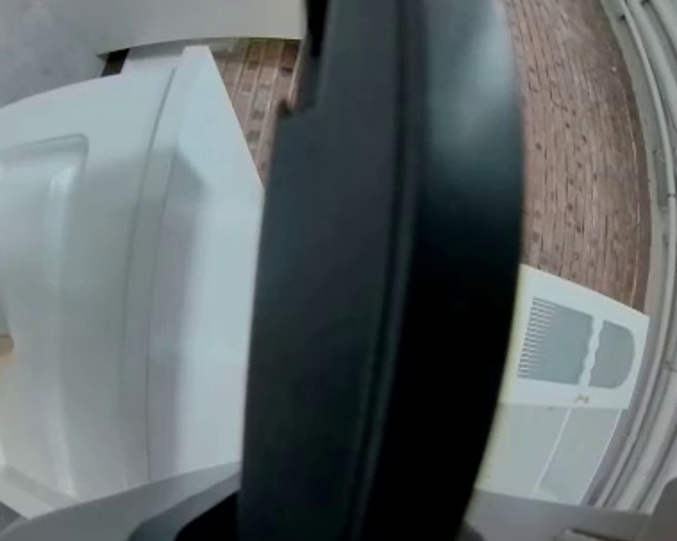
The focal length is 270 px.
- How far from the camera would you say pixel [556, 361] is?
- 546 millimetres
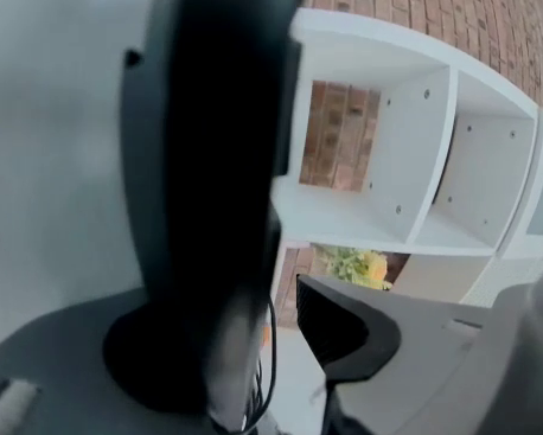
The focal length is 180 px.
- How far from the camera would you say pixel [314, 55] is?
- 201 millimetres
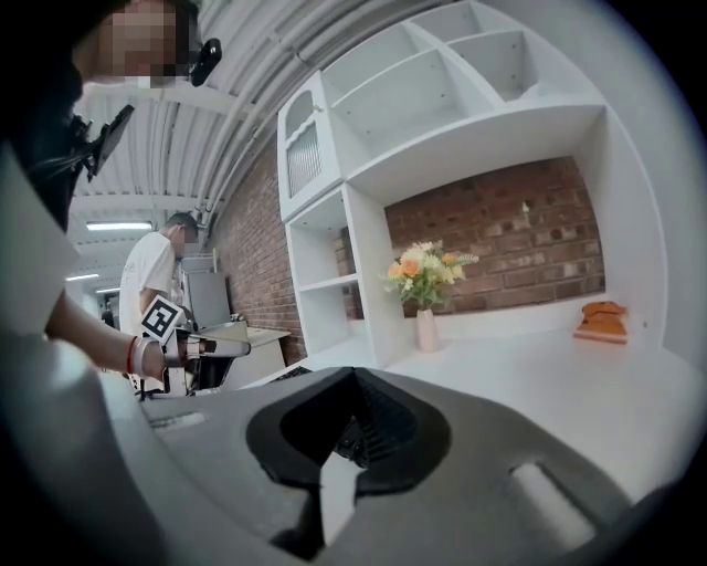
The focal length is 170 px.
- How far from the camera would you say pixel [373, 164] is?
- 354 millimetres
